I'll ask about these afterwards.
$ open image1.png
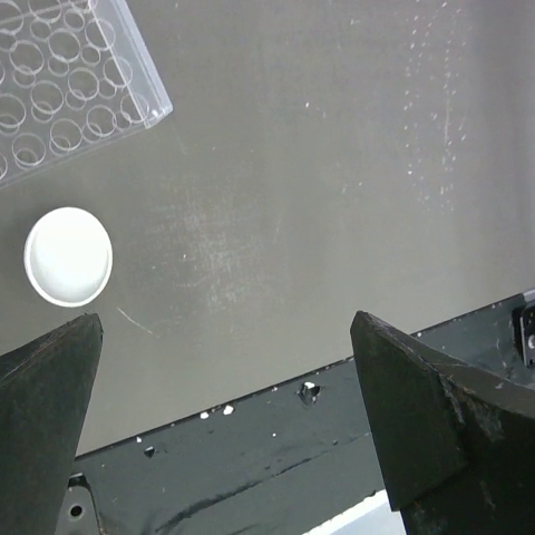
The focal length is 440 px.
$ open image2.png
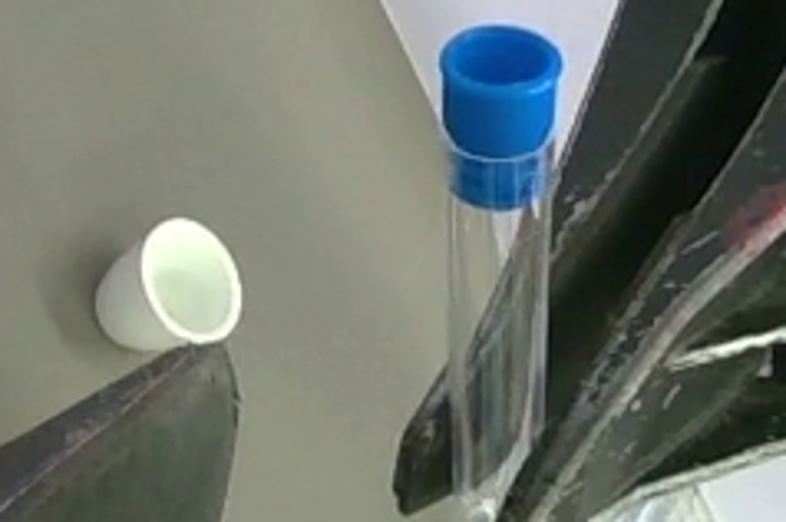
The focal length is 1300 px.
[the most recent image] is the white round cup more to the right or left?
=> left
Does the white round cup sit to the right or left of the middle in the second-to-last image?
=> left
